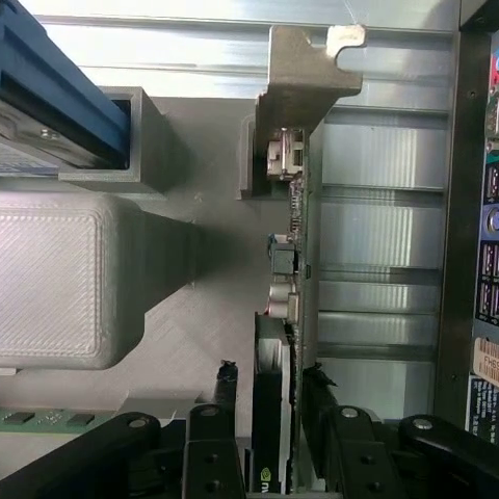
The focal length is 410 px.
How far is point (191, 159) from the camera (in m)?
0.20
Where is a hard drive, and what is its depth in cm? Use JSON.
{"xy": [14, 104], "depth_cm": 9.3}
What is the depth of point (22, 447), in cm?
20.5
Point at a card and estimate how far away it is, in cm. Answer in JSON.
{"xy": [271, 393], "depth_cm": 12.9}
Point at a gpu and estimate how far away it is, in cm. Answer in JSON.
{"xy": [279, 312], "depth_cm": 13.8}
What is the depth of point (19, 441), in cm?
20.5
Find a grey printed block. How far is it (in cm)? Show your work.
Location: (34, 276)
Opposite edges: (73, 193), (73, 369)
Size in pixels = 369 - 193 = 176 px
Real size: about 2.8 cm
Distance = focal length * real size / size in pixels = 410 * 2.8 / 176 = 6.5 cm
